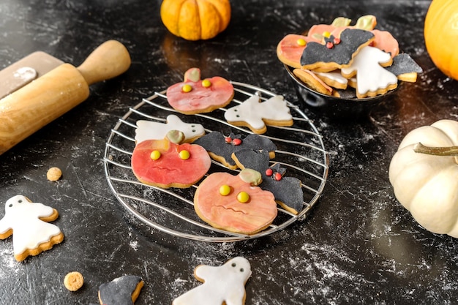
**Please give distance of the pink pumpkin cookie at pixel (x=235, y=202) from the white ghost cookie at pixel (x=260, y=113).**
roughly 12.2 cm

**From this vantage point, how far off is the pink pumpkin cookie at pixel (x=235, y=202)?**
roughly 68.7 cm

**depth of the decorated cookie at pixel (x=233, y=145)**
roughly 73.5 cm

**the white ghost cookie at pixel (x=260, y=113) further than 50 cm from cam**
yes

